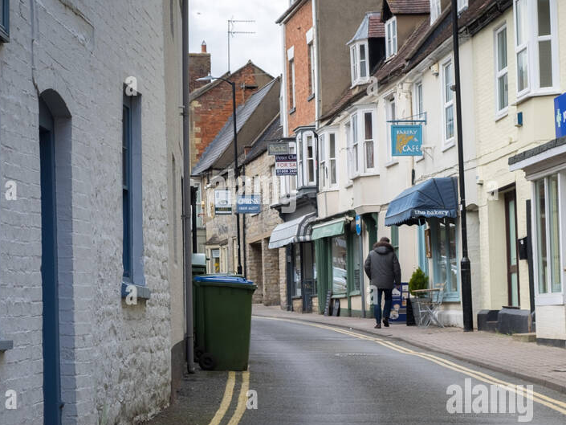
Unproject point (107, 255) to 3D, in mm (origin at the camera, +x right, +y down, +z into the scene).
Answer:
(-1600, 389, 10371)

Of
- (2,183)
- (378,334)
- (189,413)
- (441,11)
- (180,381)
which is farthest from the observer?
(441,11)

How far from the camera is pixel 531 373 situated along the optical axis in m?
15.1

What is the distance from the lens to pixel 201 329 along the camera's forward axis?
16.6 meters

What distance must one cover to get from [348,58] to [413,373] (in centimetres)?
2498

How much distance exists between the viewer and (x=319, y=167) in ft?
132

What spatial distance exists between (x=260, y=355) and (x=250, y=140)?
38072 millimetres

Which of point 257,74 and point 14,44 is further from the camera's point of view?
point 257,74

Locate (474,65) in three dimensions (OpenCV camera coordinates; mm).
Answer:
(4240, -3247, 25374)

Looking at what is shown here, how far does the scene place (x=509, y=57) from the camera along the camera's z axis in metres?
22.9

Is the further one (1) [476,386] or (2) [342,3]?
(2) [342,3]

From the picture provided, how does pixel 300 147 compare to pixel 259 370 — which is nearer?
pixel 259 370

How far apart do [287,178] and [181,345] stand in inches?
1129

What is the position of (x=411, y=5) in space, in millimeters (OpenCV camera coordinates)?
(3881, -6263, 34678)

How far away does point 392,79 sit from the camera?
31.7 meters

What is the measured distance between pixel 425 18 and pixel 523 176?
13210mm

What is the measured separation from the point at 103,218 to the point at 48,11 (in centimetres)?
223

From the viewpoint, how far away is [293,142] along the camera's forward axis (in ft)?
143

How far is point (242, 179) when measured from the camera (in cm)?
5515

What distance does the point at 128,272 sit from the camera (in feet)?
40.0

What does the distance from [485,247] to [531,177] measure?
3.99 metres

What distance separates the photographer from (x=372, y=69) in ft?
122

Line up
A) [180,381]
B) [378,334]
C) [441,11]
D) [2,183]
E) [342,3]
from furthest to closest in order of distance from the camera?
[342,3] → [441,11] → [378,334] → [180,381] → [2,183]
